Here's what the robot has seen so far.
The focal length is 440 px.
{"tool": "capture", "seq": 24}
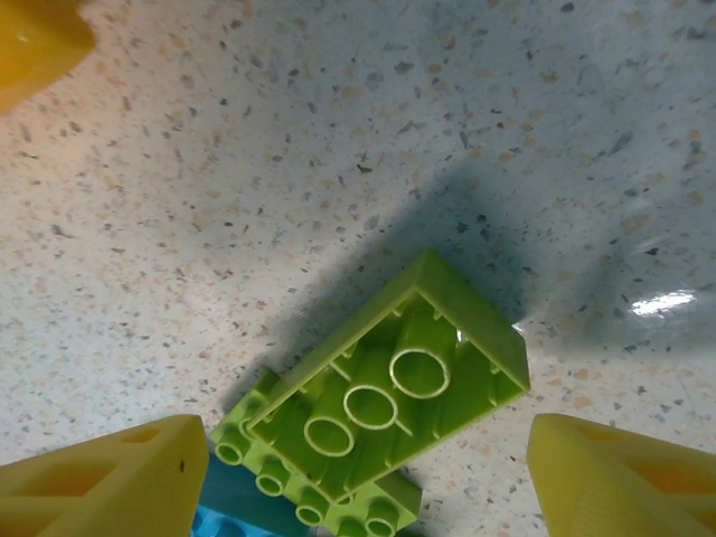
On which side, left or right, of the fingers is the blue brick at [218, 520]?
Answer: left
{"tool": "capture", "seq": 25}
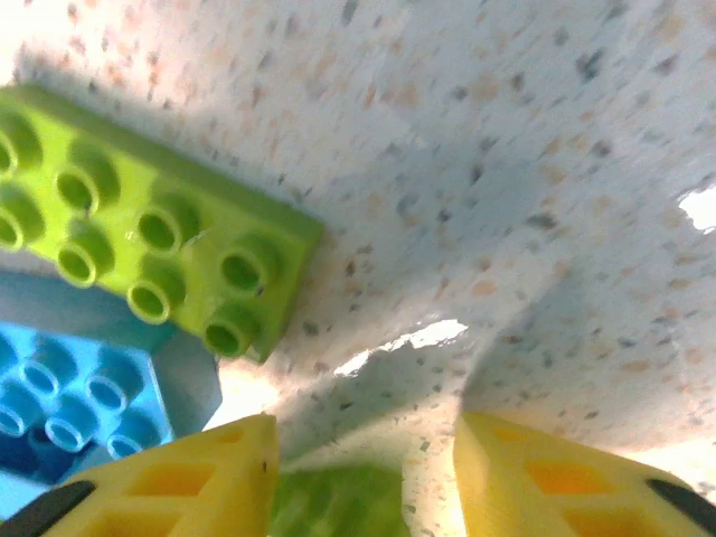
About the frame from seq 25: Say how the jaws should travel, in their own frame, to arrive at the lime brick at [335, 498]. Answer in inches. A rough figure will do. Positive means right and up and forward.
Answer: 0, -1, 0
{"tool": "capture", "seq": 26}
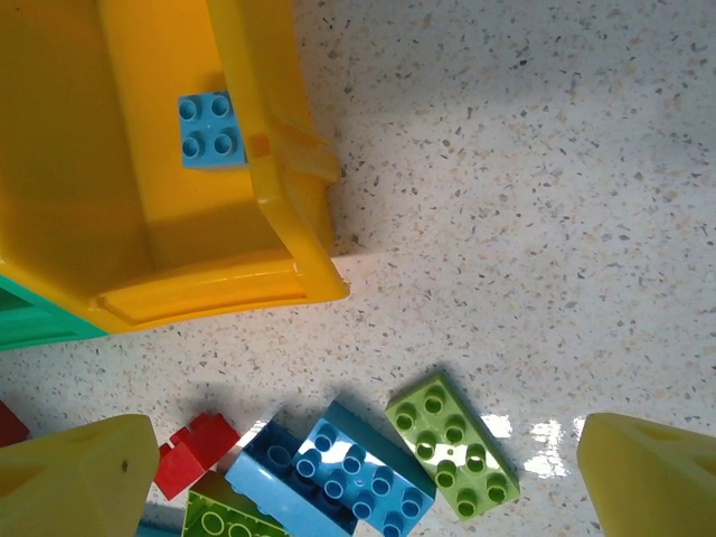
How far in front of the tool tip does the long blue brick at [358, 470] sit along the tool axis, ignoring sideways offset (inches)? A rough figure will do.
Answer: 3
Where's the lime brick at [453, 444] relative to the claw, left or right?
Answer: right
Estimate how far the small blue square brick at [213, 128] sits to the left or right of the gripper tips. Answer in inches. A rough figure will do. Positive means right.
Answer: -3
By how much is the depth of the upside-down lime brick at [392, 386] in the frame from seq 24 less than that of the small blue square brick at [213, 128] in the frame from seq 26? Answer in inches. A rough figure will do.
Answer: 4
